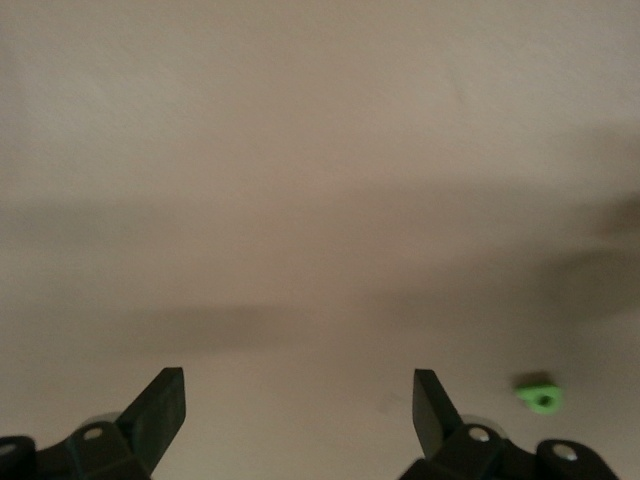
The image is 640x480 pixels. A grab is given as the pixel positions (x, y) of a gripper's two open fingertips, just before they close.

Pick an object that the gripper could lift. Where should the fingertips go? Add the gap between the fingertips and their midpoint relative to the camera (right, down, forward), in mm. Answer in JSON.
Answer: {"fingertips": [[534, 418], [535, 369]], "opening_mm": 45, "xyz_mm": [169, 120, 306]}

